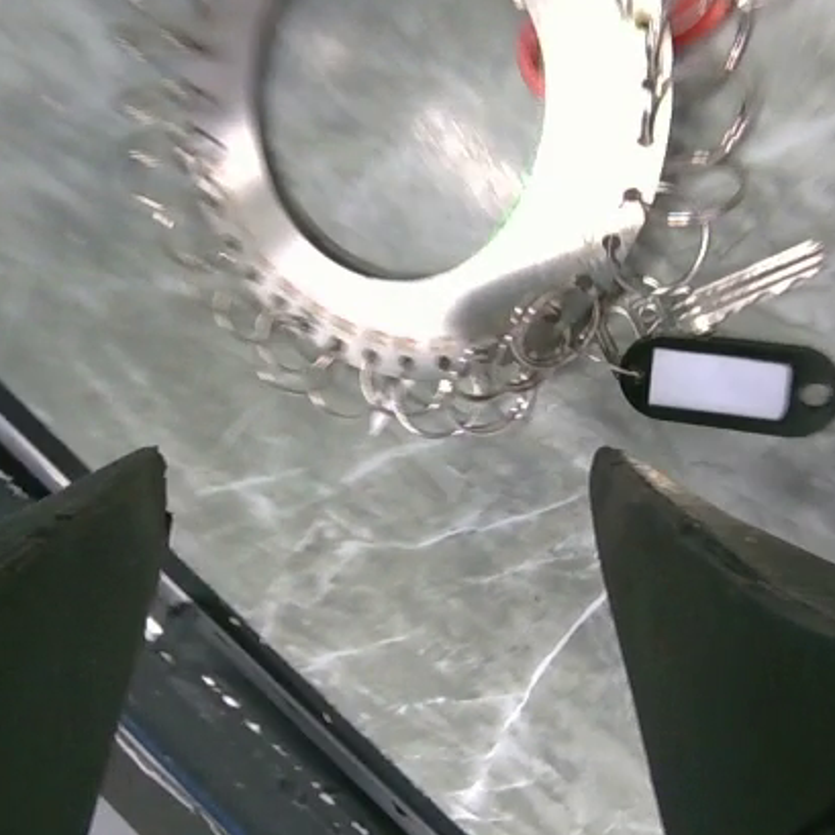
Gripper needs to go left or right to reach the black-tagged key? Answer: Right
How far does the arm still need to advance before the fingertips are even with the black-tagged key, in inches? Answer: 1.4 inches
